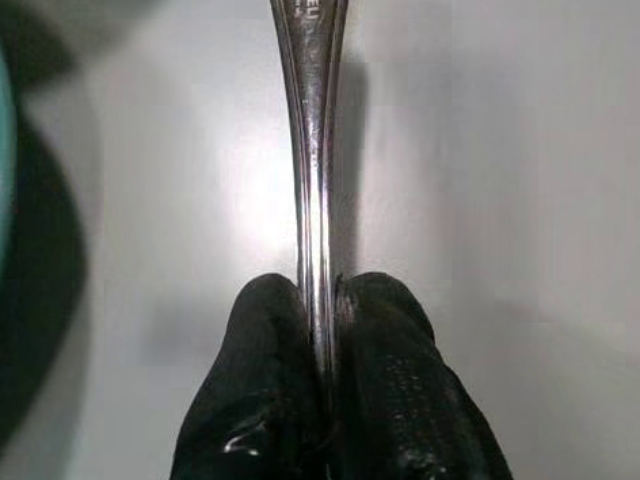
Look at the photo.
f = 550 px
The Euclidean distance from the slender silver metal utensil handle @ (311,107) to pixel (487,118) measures 52 mm.
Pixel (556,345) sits 114 mm from the camera.
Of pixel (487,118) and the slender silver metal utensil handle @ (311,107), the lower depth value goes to the slender silver metal utensil handle @ (311,107).
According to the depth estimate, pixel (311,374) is 75 mm from the camera.
